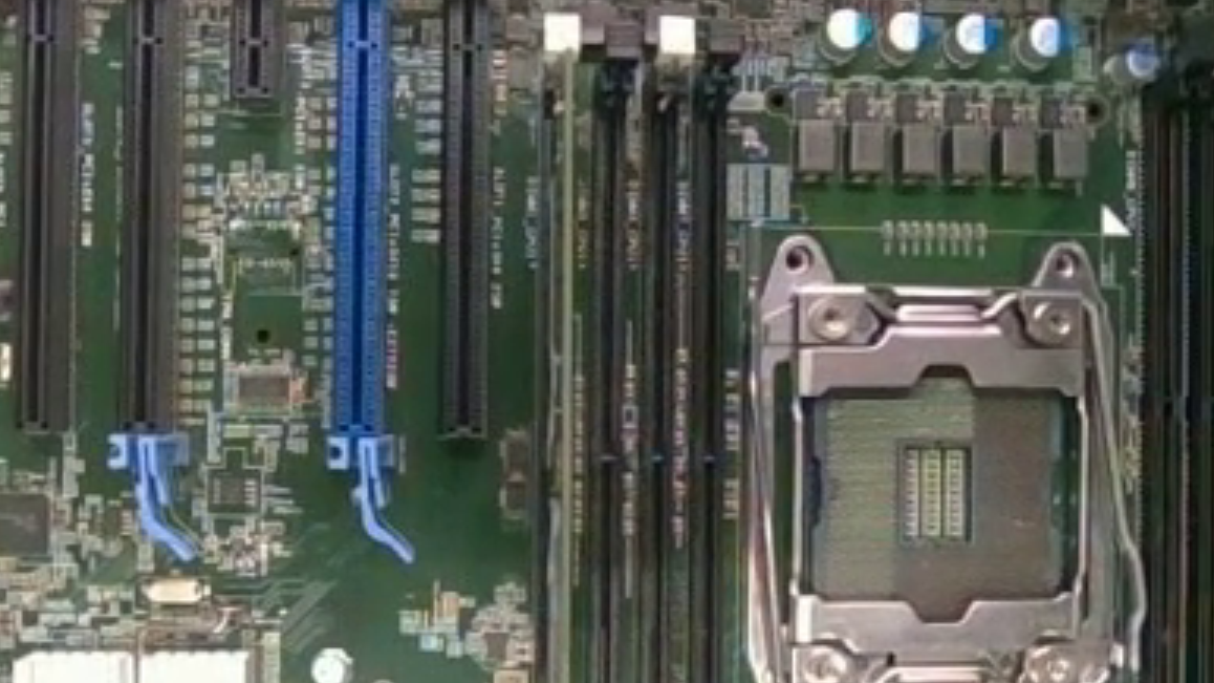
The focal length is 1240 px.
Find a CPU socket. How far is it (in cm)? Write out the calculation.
Location: (935, 505)
Endpoints: (746, 492), (1124, 492)
Apparent size = 1124 − 746 = 378 px
Real size ≈ 7.8 cm
Depth = focal length × real size ÷ apparent size = 1240 × 7.8 ÷ 378 = 25.6 cm
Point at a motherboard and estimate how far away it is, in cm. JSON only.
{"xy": [592, 294], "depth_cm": 25.0}
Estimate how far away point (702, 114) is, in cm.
25.0
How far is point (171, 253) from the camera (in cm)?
24.6
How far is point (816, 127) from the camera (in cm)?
25.2
